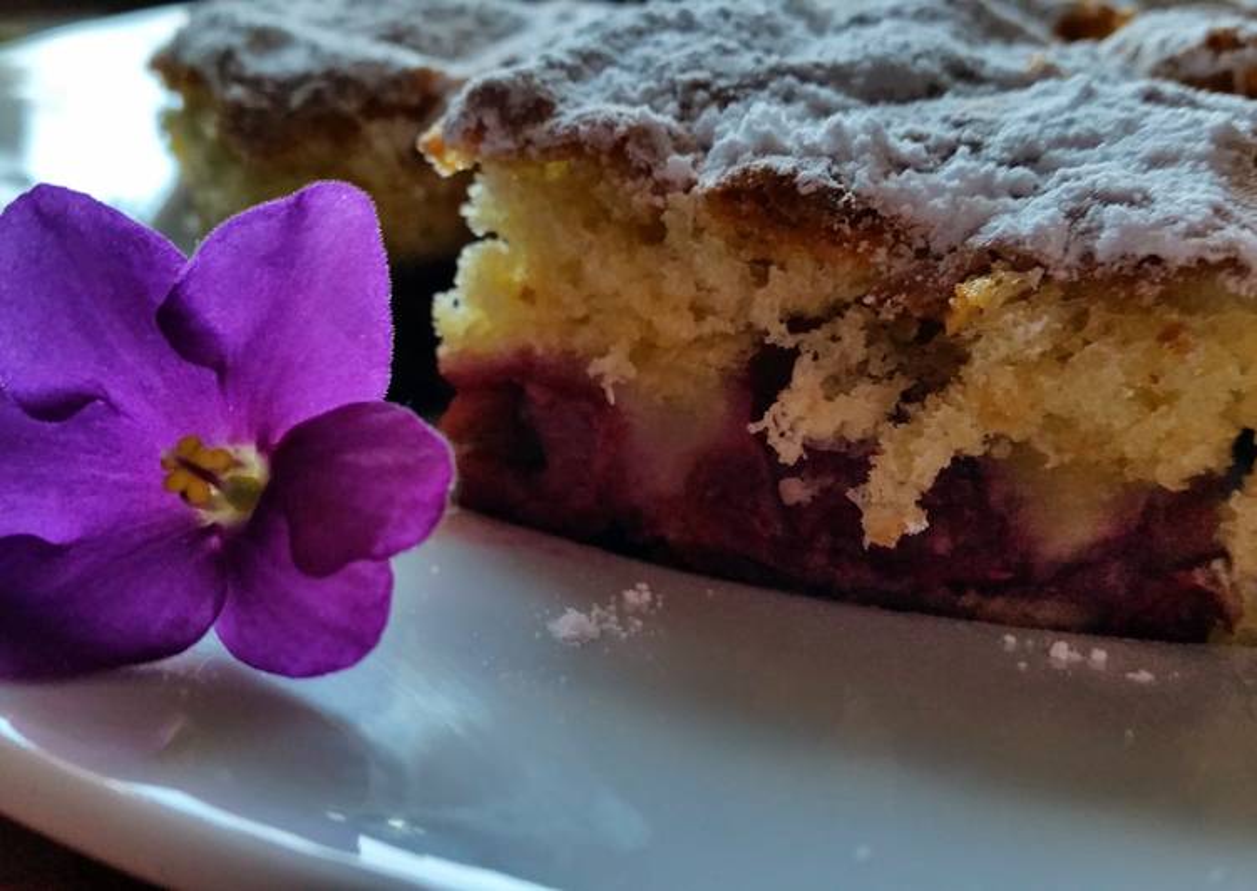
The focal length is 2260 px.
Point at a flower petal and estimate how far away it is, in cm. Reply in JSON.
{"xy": [288, 310], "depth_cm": 12.7}
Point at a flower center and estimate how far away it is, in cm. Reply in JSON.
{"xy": [216, 479], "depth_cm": 12.6}
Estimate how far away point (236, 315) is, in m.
0.13
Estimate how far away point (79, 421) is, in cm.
12.6
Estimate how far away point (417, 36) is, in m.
0.19
